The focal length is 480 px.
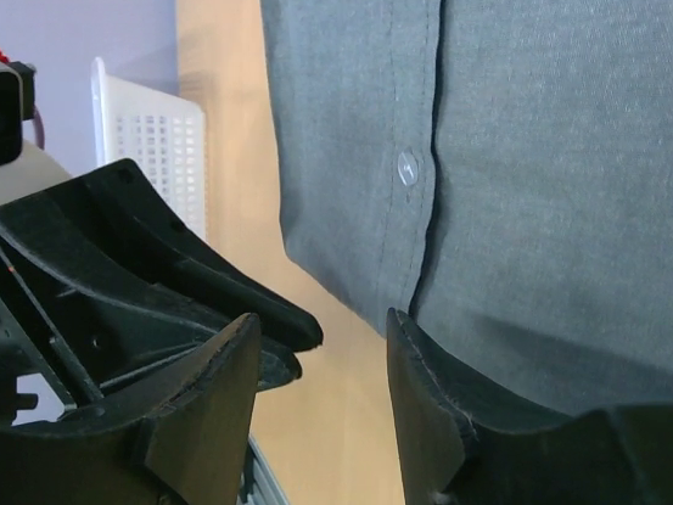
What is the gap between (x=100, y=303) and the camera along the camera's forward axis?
0.18 meters

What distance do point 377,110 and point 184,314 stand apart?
0.386 feet

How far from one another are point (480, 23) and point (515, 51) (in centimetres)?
1.8

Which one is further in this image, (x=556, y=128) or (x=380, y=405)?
(x=380, y=405)

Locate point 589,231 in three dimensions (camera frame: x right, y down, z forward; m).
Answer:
(0.065, -0.005, 0.123)

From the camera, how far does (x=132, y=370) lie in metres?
0.19

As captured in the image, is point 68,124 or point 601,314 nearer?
point 601,314

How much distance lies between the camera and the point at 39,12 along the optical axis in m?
0.62

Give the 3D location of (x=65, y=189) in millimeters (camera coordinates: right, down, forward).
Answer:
(-110, -26, 194)

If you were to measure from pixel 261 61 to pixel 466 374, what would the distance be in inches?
13.03

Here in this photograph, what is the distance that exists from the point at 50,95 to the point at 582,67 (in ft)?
2.33

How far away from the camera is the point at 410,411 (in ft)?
0.34

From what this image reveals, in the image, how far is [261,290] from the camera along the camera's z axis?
0.642 feet

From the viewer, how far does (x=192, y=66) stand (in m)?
0.58

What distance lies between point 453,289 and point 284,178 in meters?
0.17

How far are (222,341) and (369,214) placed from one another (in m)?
0.13

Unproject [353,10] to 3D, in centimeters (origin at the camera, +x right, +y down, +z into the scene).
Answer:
(0.8, -10.9, 21.8)

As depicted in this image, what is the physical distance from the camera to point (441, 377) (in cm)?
9.0

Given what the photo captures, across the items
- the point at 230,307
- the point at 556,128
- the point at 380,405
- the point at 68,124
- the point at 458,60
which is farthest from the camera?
the point at 68,124

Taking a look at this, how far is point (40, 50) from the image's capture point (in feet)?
2.06

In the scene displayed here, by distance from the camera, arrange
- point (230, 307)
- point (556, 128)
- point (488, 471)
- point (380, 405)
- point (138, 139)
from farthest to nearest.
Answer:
point (138, 139)
point (380, 405)
point (230, 307)
point (556, 128)
point (488, 471)

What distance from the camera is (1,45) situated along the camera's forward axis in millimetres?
609

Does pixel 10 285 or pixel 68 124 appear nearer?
pixel 10 285
